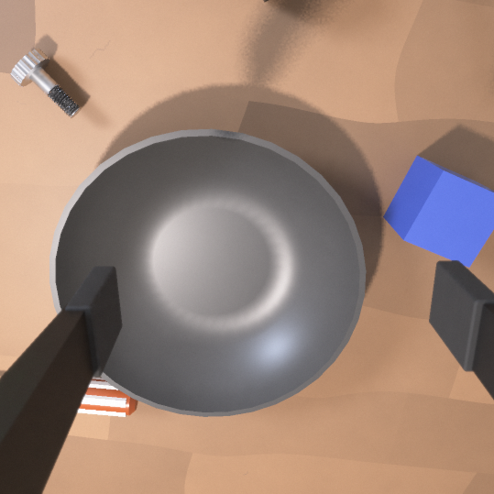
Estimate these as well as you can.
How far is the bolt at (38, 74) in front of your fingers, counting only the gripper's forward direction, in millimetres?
115 mm

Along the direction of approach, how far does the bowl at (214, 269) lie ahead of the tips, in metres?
0.125 m

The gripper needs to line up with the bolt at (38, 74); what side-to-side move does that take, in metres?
0.105 m left

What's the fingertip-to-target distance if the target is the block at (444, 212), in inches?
4.9 in

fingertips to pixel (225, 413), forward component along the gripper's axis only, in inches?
3.7 in

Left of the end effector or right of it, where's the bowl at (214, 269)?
Left

